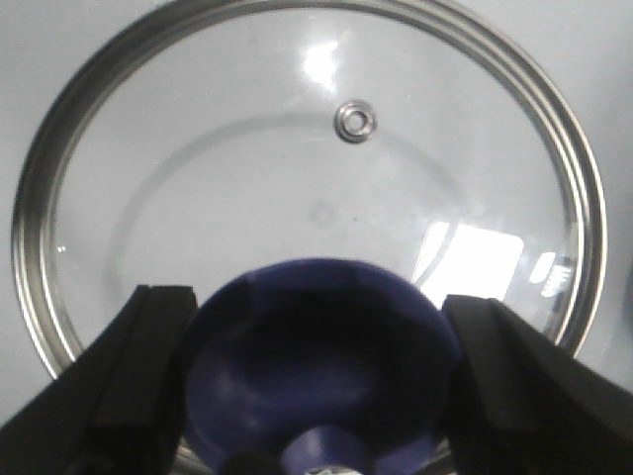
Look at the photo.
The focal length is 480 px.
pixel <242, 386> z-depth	9 cm.
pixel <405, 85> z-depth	19 cm.
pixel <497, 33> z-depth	16 cm.
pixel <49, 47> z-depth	18 cm.
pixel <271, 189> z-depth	20 cm.
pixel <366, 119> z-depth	19 cm.
